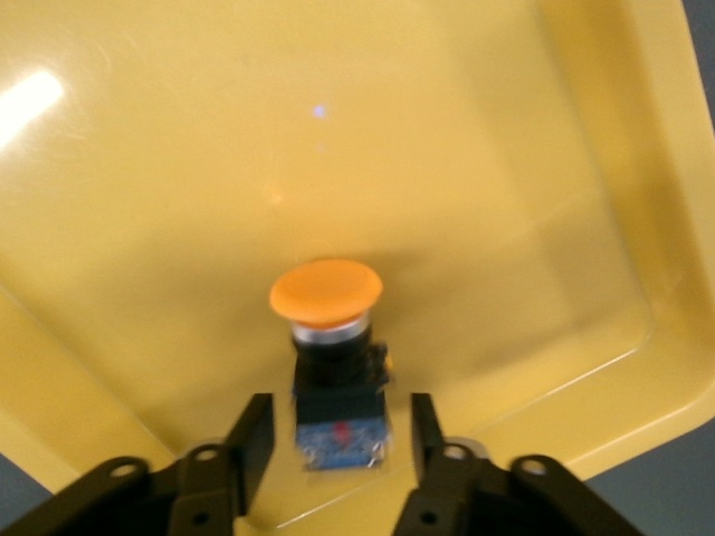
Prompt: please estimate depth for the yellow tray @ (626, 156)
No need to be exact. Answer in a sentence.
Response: It's roughly 6 inches from the lens.

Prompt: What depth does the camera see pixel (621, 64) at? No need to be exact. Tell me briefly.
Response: Somewhere near 5 inches.

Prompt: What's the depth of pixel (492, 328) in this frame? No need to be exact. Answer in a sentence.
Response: The depth is 7 inches.

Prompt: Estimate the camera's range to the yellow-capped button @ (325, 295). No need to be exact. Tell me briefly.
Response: Looks like 6 inches.

